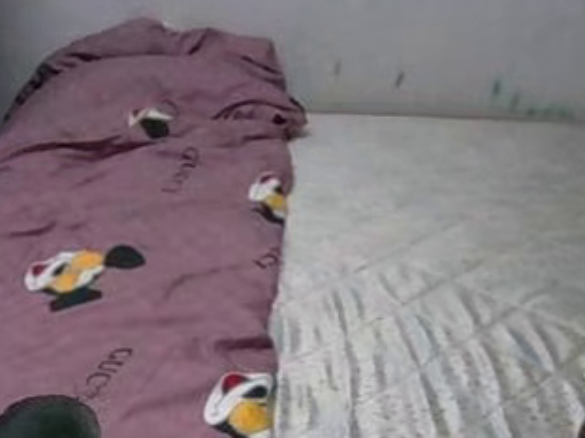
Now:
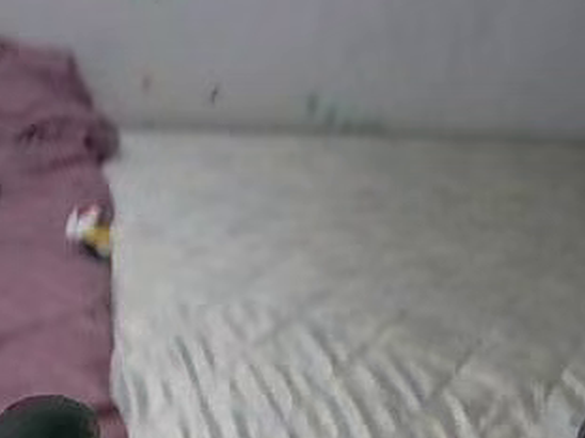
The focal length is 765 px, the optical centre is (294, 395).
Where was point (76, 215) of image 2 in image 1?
[258, 183]
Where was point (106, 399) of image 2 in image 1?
[264, 334]
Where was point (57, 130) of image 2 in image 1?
[251, 110]
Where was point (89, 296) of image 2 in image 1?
[261, 250]
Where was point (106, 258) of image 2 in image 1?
[280, 220]
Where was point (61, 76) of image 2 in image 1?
[259, 62]
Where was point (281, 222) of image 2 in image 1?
[448, 198]
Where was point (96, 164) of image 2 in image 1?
[283, 140]
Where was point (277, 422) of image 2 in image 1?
[413, 367]
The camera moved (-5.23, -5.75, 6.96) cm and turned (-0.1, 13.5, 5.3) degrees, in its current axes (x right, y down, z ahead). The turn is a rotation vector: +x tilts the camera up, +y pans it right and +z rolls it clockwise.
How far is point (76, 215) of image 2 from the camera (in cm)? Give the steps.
Match in image 1: (258, 183)
Lens distortion: small
Corrected for the turn = (258, 183) rotated by (0.1, -13.5, -5.3) degrees = (51, 185)
Parallax in y = 185 - 215 = -30 px
Pixels from centre = 185 - 395 = -210 px
Depth = (focal length · move down - pixels from centre · move ahead) / parallax = (765 · (-5.75) - (-210) · 6.96) / (-30) = (-4398.75 - (-1461.6)) / (-30) = -2937.15 / (-30) = 97.9 cm
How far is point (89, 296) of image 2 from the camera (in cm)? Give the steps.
Match in image 1: (261, 250)
Lens distortion: small
Corrected for the turn = (261, 250) rotated by (0.1, -13.5, -5.3) degrees = (61, 255)
Parallax in y = 255 - 296 = -41 px
Pixels from centre = 255 - 395 = -140 px
Depth = (focal length · move down - pixels from centre · move ahead) / parallax = (765 · (-5.75) - (-140) · 6.96) / (-41) = (-4398.75 - (-974.4)) / (-41) = -3424.35 / (-41) = 83.5 cm
